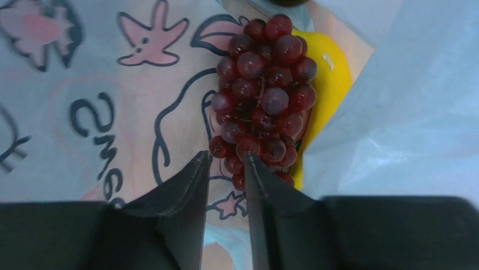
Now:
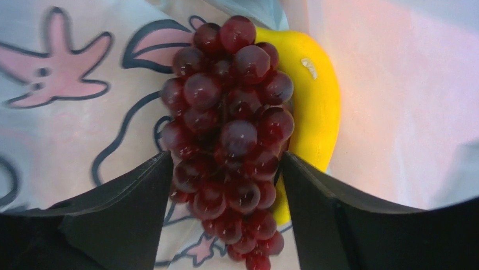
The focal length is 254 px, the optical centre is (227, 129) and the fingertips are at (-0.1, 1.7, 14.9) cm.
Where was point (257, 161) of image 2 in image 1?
[286, 121]
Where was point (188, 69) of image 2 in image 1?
[241, 49]
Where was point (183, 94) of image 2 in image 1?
[235, 67]
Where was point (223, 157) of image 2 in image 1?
[259, 118]
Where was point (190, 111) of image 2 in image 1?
[238, 80]
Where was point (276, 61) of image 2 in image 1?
[306, 49]
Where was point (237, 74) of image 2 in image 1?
[277, 54]
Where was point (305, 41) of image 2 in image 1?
[326, 41]
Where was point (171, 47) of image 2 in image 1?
[226, 35]
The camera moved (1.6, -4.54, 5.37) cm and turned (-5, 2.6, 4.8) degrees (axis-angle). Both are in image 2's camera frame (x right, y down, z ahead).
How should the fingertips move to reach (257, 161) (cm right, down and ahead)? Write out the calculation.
In image 1: (286, 121)
Lens distortion: small
Without the rotation = (286, 121) rotated by (5, -2.6, -4.8) degrees = (273, 94)
Disparity in y = 94 - 161 = -67 px
Pixels from centre = 94 - 129 = -35 px
Depth = (focal length * move down - pixels from centre * move ahead) / disparity = (254 * (-4.54) - (-35) * 5.37) / (-67) = (-1153.16 - (-187.95)) / (-67) = -965.21 / (-67) = 14.4 cm
Right of the camera = (x - centre x) * depth / focal length = (257 - 227) * 14.4 / 254 = 1.7 cm
Down from the camera = (y - centre y) * depth / focal length = (161 - 129) * 14.4 / 254 = 1.8 cm
From the fingertips = (right, down, depth) - fingertips = (1.7, 1.8, 14.4) - (-0.1, 1.7, 14.9) = (1.8, 0.1, -0.5) cm
Between the fingers? yes
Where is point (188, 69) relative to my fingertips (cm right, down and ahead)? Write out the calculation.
In image 1: (241, 49)
Lens distortion: small
Without the rotation = (241, 49) rotated by (5, -2.6, -4.8) degrees = (222, 24)
Disparity in y = 24 - 69 = -45 px
Pixels from centre = 24 - 129 = -105 px
Depth = (focal length * move down - pixels from centre * move ahead) / disparity = (254 * (-4.54) - (-105) * 5.37) / (-45) = (-1153.16 - (-563.85)) / (-45) = -589.31 / (-45) = 13.1 cm
Right of the camera = (x - centre x) * depth / focal length = (188 - 227) * 13.1 / 254 = -2.0 cm
Down from the camera = (y - centre y) * depth / focal length = (69 - 129) * 13.1 / 254 = -3.1 cm
From the fingertips = (right, down, depth) - fingertips = (-2.0, -3.1, 13.1) - (-0.1, 1.7, 14.9) = (-1.9, -4.8, -1.8) cm
Between the fingers? no
